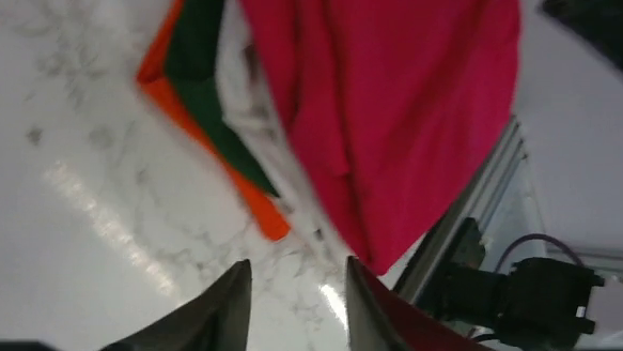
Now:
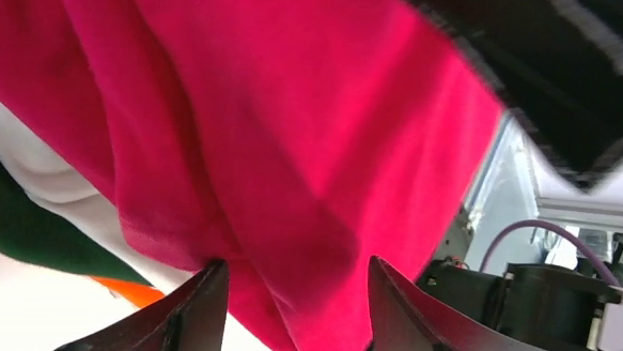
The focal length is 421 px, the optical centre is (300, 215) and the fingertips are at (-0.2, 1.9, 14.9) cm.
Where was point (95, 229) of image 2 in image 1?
[258, 145]
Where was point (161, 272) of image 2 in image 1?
[291, 184]
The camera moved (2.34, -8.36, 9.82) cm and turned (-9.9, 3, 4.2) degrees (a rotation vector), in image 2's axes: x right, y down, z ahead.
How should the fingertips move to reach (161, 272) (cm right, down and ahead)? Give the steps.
In image 1: (291, 184)
Lens distortion: small
Corrected for the turn = (291, 184) rotated by (9.9, -3, -4.2) degrees = (263, 111)
Parallax in y = 111 − 272 = -161 px
Pixels from centre = 111 − 215 = -104 px
Depth = (focal length × move down − pixels from centre × move ahead) ÷ parallax = (421 × (-8.36) − (-104) × 9.82) ÷ (-161) = (-3519.56 − (-1021.28)) ÷ (-161) = -2498.28 ÷ (-161) = 15.5 cm
Right of the camera = (x − centre x) × depth ÷ focal length = (161 − 300) × 15.5 ÷ 421 = -5.1 cm
Down from the camera = (y − centre y) × depth ÷ focal length = (272 − 215) × 15.5 ÷ 421 = 2.1 cm
From the fingertips = (right, down, depth) − fingertips = (-5.1, 2.1, 15.5) − (-0.2, 1.9, 14.9) = (-4.9, 0.2, 0.6) cm
Is that point where the fingertips would close? maybe
